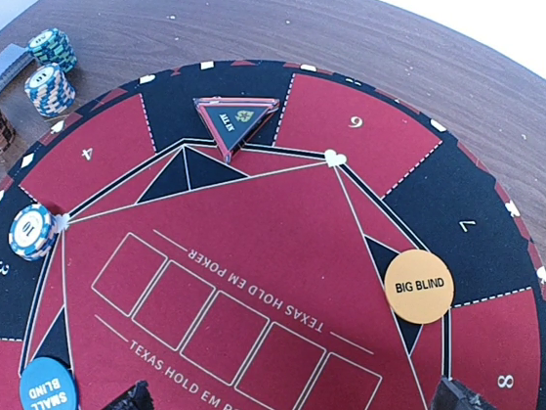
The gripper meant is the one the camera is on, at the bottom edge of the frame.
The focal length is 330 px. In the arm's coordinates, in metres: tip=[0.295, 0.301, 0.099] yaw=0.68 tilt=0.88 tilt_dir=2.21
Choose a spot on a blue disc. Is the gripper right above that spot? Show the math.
Blue disc: at (48, 392)
Spot straight below the gripper: (288, 396)
Error right in the image ≈ -0.151 m
Error up in the image ≈ -0.015 m
Image right, in the arm's axes = (cos(yaw), sin(yaw)) = (cos(0.68), sin(0.68)) = (0.778, 0.629)
Image up, in the arm's axes = (-sin(yaw), cos(yaw)) = (-0.629, 0.778)
Move = error right × image right + error up × image up = -0.151 × (0.778, 0.629) + (-0.015) × (-0.629, 0.778) = (-0.108, -0.107) m
New position = tip + move = (0.295, 0.301) + (-0.108, -0.107) = (0.187, 0.194) m
Length of the move = √((-0.108)² + (-0.107)²) = 0.152 m
Lined up (within 0.02 m)? 0.152 ≥ 0.02, so no
